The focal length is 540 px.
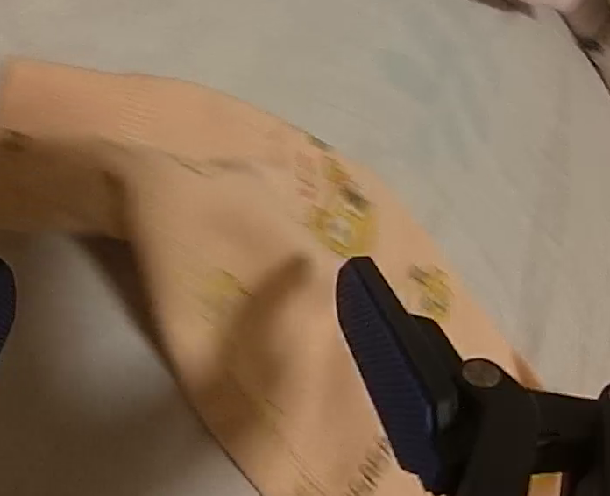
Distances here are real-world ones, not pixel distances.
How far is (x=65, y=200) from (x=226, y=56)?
0.081 m

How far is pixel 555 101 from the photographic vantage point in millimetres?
355

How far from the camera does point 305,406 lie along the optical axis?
15.3 cm

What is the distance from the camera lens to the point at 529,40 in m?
0.362

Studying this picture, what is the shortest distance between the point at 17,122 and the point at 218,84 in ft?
0.229

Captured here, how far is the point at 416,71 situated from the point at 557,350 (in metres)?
0.167

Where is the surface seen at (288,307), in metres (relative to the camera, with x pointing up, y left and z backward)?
(-0.016, 0.004, -0.146)

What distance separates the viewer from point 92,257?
0.425 ft

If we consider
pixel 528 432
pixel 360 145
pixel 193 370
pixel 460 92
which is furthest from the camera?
pixel 460 92

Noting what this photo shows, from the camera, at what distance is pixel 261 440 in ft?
0.472

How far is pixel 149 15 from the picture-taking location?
0.157 meters

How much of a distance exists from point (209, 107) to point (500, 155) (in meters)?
0.183

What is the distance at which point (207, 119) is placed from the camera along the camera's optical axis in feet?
0.493

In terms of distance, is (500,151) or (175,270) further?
(500,151)

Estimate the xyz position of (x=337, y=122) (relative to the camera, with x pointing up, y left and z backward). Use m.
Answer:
(0.047, -0.013, -0.200)

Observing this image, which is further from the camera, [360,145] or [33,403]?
[360,145]

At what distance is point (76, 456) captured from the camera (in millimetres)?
116

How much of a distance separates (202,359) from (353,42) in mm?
152

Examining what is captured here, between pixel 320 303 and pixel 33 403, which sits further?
pixel 320 303

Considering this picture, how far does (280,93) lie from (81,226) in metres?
0.090

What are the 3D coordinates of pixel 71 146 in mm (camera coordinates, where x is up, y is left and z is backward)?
(24, 58, -123)

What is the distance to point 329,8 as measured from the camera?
0.217m

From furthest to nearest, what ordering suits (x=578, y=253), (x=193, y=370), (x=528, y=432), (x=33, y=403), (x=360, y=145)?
1. (x=578, y=253)
2. (x=360, y=145)
3. (x=193, y=370)
4. (x=33, y=403)
5. (x=528, y=432)
